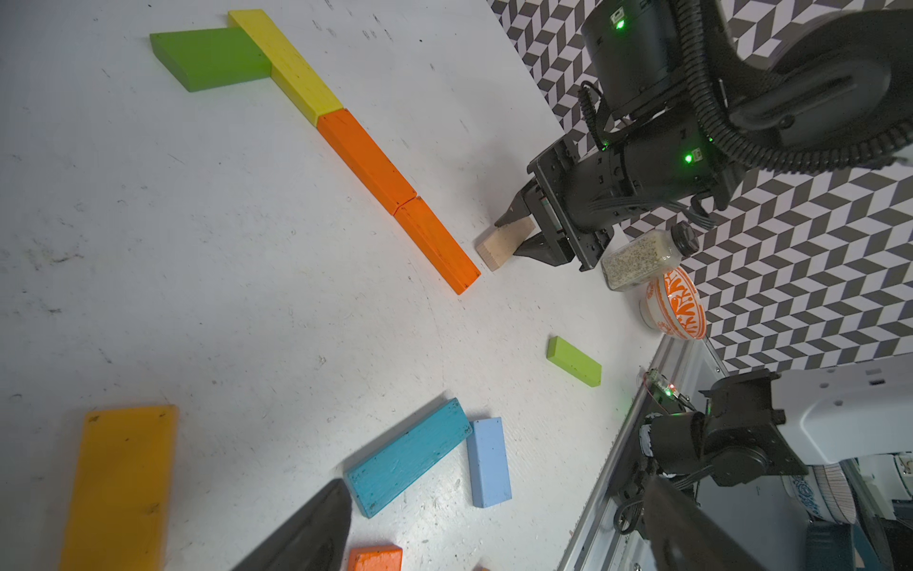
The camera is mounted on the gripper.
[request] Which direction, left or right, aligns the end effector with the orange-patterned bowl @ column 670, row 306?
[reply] right
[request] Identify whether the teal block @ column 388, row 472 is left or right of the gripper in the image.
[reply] left
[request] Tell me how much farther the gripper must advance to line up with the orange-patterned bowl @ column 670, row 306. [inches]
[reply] 12.6 inches
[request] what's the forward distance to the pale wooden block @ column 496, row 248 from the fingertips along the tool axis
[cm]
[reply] 26.2 centimeters
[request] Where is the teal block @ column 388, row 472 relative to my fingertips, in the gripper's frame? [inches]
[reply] 2.4 inches left, then 4.0 inches down, then 3.1 inches forward
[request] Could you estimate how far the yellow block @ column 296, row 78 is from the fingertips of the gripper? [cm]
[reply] 31.2 centimeters
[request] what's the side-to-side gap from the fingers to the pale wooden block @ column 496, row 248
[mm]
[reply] 17 millimeters right
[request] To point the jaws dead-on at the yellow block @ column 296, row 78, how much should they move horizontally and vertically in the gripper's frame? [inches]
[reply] 5.9 inches left, then 4.9 inches up
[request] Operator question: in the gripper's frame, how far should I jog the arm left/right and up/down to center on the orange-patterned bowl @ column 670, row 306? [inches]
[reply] 10.1 inches right, then 4.3 inches down
